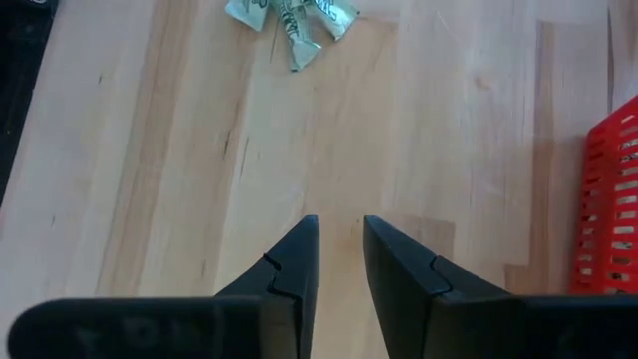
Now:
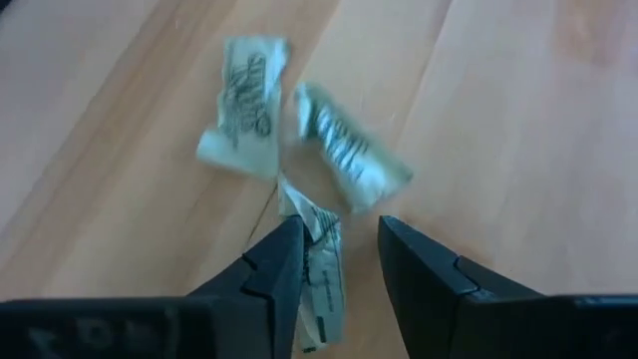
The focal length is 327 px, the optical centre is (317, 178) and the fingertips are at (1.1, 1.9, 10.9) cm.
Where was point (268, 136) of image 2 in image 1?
[264, 7]
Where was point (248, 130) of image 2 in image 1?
[255, 3]
